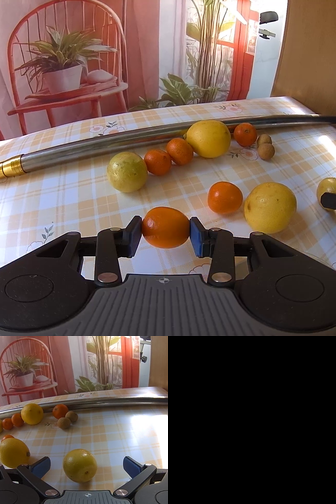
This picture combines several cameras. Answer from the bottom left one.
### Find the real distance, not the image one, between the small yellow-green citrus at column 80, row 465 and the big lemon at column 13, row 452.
The distance separating the small yellow-green citrus at column 80, row 465 and the big lemon at column 13, row 452 is roughly 11.2 centimeters.

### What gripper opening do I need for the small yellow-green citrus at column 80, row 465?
The real-world width of the small yellow-green citrus at column 80, row 465 is close to 4.7 centimeters.

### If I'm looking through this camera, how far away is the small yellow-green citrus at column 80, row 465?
The small yellow-green citrus at column 80, row 465 sits 14.1 centimeters from the camera.

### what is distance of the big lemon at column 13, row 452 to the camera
From where the picture was taken, the big lemon at column 13, row 452 is about 16.3 centimeters away.

